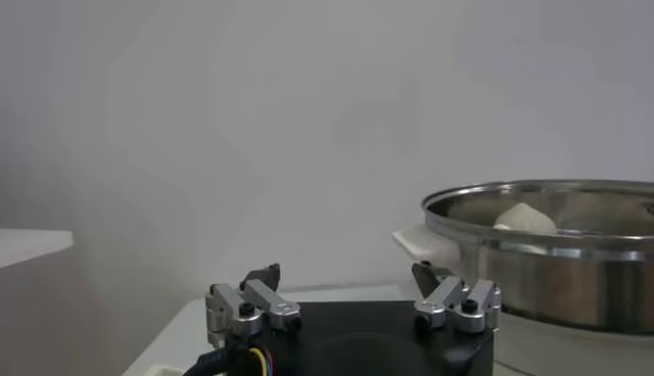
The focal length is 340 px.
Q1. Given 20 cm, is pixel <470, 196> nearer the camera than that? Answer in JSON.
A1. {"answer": false}

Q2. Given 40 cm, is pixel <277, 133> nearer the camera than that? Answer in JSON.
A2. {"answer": false}

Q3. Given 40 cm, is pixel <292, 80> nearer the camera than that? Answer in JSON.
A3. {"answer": false}

